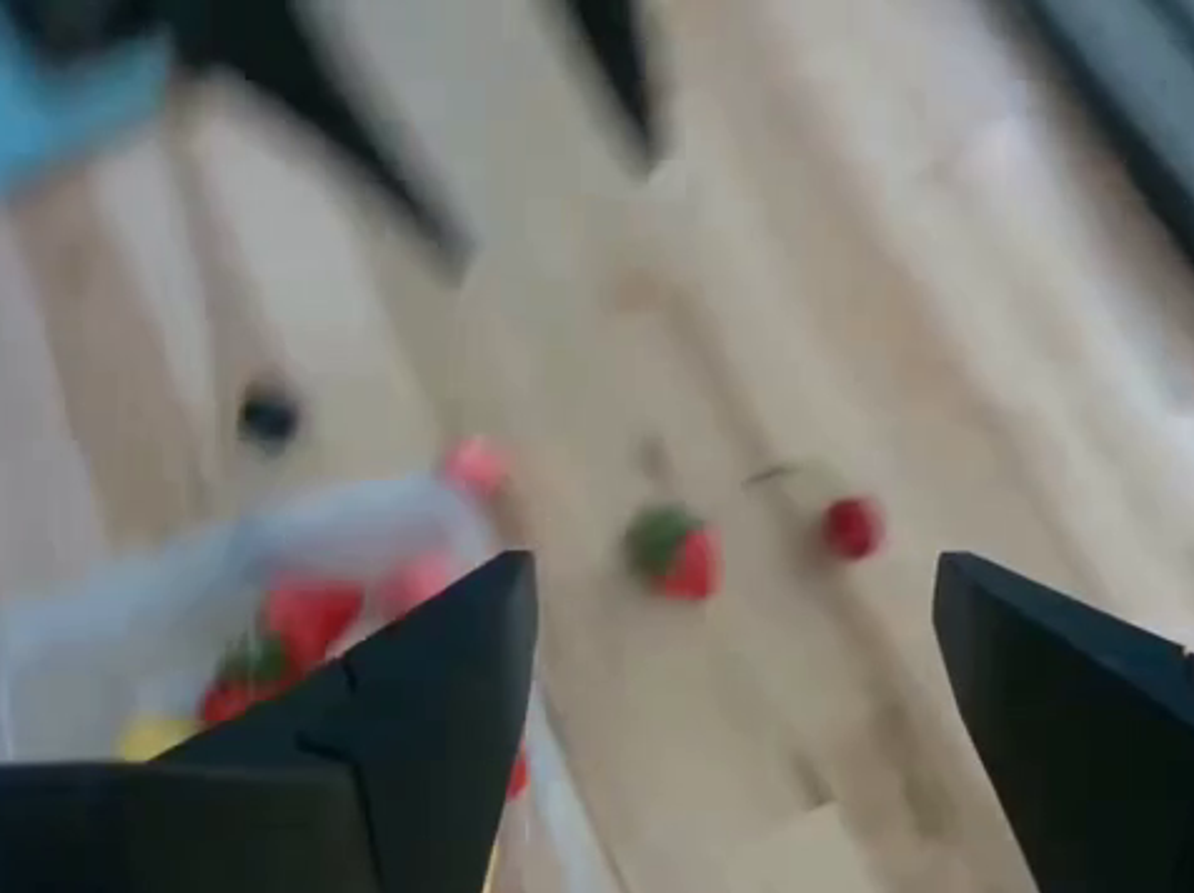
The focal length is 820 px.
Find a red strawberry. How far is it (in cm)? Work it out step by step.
Location: (311, 604)
Edge pixels: (276, 586), (339, 635)
Size in the image = √((339 - 276)² + (635 - 586)²) = 80 px
Actual size ≈ 2.9 cm
Depth = focal length × actual size / size in the image = 820 × 2.9 / 80 = 29.7 cm
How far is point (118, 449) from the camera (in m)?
0.331
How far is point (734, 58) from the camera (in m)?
0.410
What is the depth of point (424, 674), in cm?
7.0
